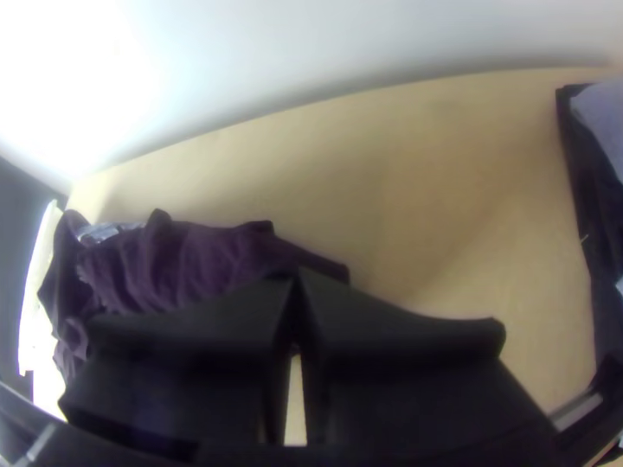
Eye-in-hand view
Which one is less deep in the scene, the spot at x=523, y=278 or the spot at x=200, y=214? Use a full sentence.

Of the spot at x=523, y=278 and the spot at x=200, y=214, the shallower in depth is the spot at x=523, y=278.

Estimate the camera's range to the spot at x=508, y=84. [centimetres] Use a full sentence.

The spot at x=508, y=84 sits 21 cm from the camera.

How much more distant from the viewpoint is the spot at x=402, y=60 than the spot at x=526, y=279? [centimetres] Use a full sentence.

The front-to-back separation from the spot at x=526, y=279 back to the spot at x=402, y=60 is 18 cm.

Roughly how far is the spot at x=402, y=60 from the spot at x=526, y=279 in the actual scene? [centimetres] Use a full sentence.

The real-world distance between the spot at x=402, y=60 and the spot at x=526, y=279 is approximately 32 cm.

distance camera the spot at x=309, y=181
[centimetres] Use a full sentence.

From where the picture was taken, the spot at x=309, y=181 is about 28 cm away.

